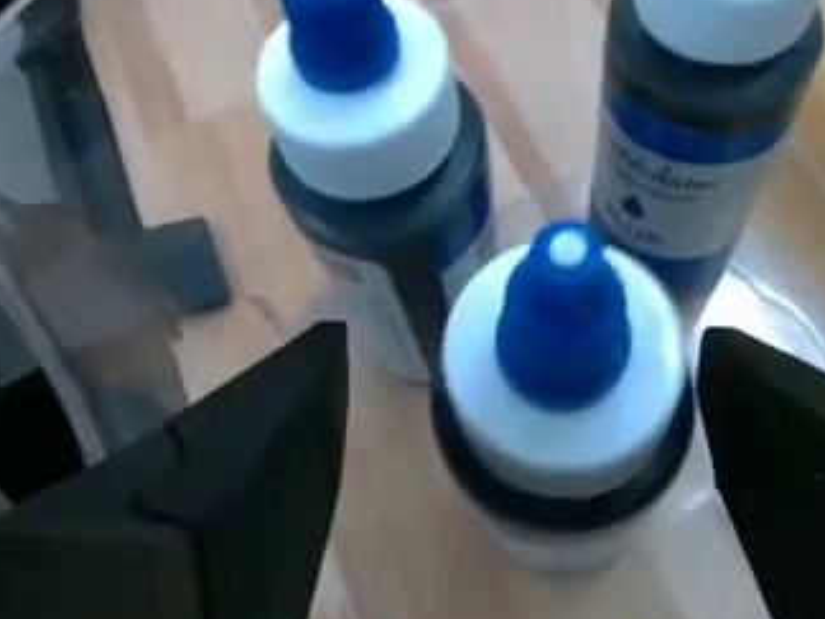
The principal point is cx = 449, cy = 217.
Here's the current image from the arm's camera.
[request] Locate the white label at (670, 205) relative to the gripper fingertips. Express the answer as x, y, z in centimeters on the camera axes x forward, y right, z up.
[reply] (4.4, 3.0, 2.1)
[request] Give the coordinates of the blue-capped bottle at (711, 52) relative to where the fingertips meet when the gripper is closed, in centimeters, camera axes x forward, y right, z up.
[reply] (1.1, 2.8, 4.3)
